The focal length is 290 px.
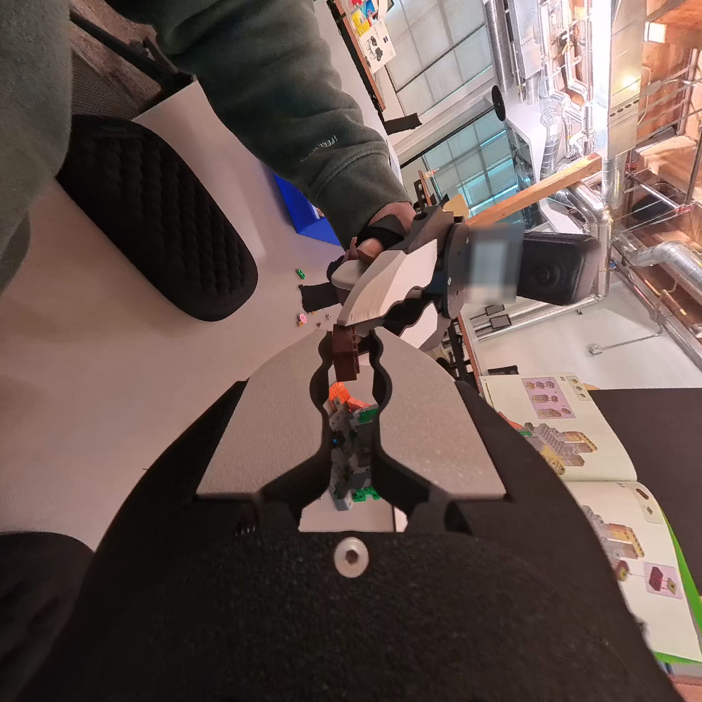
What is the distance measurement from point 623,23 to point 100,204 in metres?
4.432

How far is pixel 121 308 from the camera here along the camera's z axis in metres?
0.221

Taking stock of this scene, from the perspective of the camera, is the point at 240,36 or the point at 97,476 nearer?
the point at 97,476

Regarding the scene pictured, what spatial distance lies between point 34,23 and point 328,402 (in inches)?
14.64

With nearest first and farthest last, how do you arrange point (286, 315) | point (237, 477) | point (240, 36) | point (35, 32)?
1. point (237, 477)
2. point (35, 32)
3. point (240, 36)
4. point (286, 315)

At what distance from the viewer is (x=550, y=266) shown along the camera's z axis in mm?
193

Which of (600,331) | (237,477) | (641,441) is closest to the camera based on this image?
(237,477)

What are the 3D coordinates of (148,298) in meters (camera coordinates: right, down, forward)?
(-0.166, -0.043, 0.241)

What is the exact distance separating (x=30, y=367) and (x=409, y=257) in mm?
226

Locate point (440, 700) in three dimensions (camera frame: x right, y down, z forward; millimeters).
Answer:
(11, 43, 37)

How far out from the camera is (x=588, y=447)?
45.9cm

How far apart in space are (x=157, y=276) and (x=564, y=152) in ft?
19.487

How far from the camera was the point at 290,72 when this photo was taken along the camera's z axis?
242 millimetres

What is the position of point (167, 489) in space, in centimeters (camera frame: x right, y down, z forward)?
(-4.0, 3.0, 6.4)

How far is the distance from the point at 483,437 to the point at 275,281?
37.4cm

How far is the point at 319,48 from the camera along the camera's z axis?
0.821 feet

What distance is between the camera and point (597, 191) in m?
4.010

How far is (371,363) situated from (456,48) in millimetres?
7211

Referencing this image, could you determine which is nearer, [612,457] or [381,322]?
[381,322]

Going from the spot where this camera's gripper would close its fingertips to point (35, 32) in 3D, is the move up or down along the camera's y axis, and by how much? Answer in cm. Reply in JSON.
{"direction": "up", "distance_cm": 12.7}

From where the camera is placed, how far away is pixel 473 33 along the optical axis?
477.9cm

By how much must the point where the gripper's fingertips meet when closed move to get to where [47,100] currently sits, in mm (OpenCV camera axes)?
(-149, -115, 1)

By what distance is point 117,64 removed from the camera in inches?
45.63

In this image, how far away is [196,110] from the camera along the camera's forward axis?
37.5 cm

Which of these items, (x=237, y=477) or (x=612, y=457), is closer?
(x=237, y=477)

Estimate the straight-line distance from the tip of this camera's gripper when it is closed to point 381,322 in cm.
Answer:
6.1

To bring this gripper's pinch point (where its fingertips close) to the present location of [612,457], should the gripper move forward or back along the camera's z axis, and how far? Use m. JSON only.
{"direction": "forward", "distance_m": 0.303}
